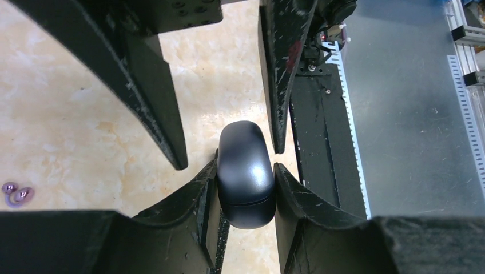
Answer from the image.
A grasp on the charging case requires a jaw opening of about 26mm.
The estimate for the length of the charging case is 58mm.
